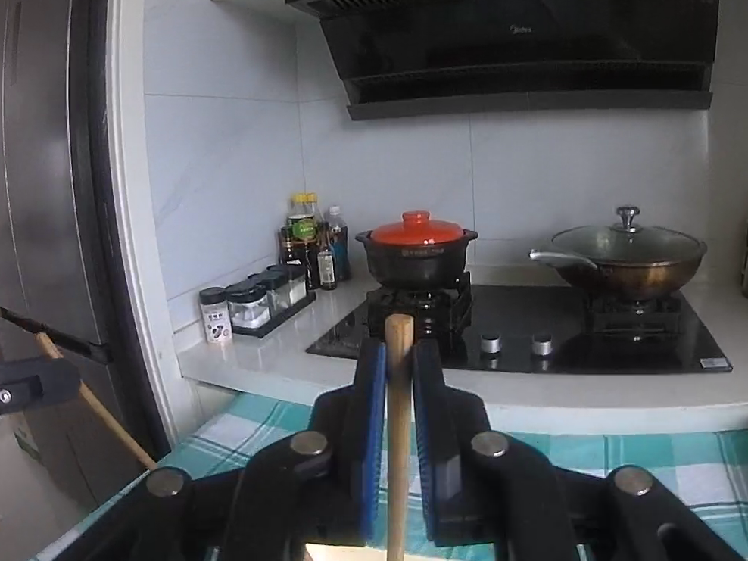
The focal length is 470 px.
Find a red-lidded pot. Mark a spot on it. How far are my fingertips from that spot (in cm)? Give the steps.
Where the fingertips would meet: pixel (399, 356), depth: about 12.9 cm
Red-lidded pot: pixel (418, 252), depth: about 88.4 cm
Ahead = object depth - fingertip depth = 88.4 - 12.9 = 75.5 cm
Right of the fingertips: about 4.2 cm
Down from the fingertips: about 1.0 cm
Distance = sqrt(ahead^2 + right^2 + down^2) = sqrt(75.5^2 + 4.2^2 + 1.0^2) = 75.6 cm
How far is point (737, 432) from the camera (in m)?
0.502
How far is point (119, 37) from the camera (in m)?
0.671
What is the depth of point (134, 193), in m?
0.737
